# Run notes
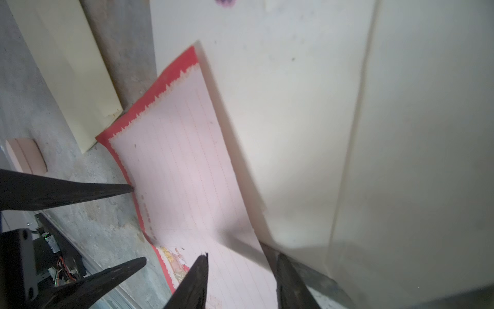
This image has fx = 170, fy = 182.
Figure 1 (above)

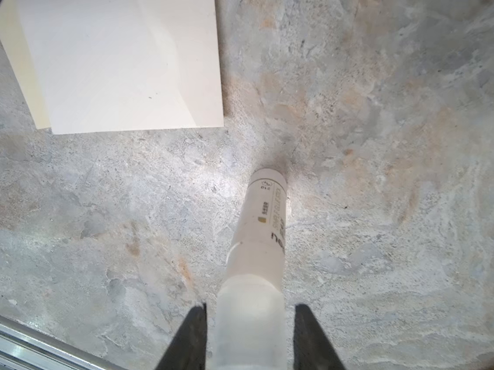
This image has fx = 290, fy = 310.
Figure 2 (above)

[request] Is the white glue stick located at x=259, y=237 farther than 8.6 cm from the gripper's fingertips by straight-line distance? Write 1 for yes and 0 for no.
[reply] 0
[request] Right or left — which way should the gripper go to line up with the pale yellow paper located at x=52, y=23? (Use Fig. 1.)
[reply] left
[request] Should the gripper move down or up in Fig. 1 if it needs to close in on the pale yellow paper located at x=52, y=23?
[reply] up
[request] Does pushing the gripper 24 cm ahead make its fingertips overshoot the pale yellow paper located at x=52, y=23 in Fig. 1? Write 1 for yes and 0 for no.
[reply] 1
